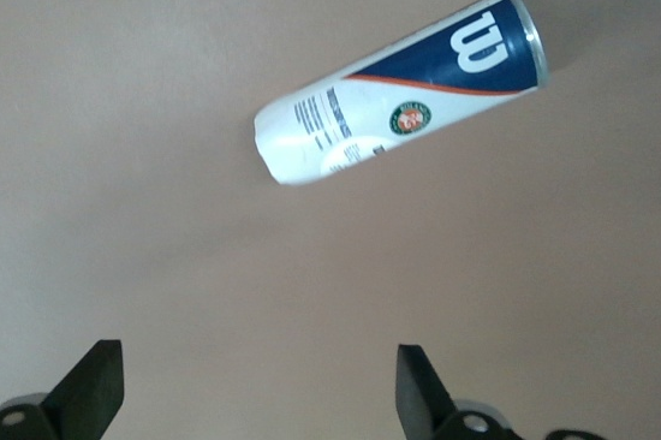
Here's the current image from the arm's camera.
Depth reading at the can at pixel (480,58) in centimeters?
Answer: 31.0 centimetres.
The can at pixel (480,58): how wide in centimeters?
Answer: 6.9 centimetres.
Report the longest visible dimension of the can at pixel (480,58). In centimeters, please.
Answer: 20.9 centimetres.
